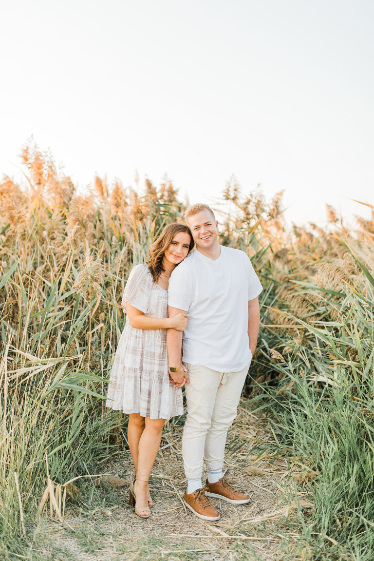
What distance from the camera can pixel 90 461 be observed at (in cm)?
294

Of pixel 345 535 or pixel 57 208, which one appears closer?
pixel 345 535

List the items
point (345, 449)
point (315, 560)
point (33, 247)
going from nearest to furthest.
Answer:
point (315, 560) → point (345, 449) → point (33, 247)

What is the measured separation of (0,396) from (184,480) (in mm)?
1399

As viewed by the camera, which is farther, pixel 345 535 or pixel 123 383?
pixel 123 383

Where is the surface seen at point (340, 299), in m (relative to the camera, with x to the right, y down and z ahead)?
(1.30, 0.17, 3.71)

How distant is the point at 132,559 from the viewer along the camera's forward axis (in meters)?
2.16

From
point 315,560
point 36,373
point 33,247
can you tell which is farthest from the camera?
point 33,247

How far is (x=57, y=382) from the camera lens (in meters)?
2.76

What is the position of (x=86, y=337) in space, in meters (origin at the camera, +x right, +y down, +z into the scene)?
(-0.74, 0.42, 3.21)

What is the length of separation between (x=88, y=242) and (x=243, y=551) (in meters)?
2.76

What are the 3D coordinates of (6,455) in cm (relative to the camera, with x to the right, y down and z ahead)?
(-101, 97, 243)

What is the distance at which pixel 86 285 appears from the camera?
3012mm

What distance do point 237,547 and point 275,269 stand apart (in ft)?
10.3

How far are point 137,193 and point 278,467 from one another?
2922 mm

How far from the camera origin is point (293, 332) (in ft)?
12.2

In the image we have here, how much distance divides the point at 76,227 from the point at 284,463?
7.98ft

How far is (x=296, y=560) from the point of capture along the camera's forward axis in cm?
212

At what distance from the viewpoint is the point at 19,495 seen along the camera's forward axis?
2.23 metres

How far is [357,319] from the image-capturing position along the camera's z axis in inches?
124

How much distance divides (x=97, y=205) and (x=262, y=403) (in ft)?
8.95

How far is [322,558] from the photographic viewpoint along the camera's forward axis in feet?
6.77
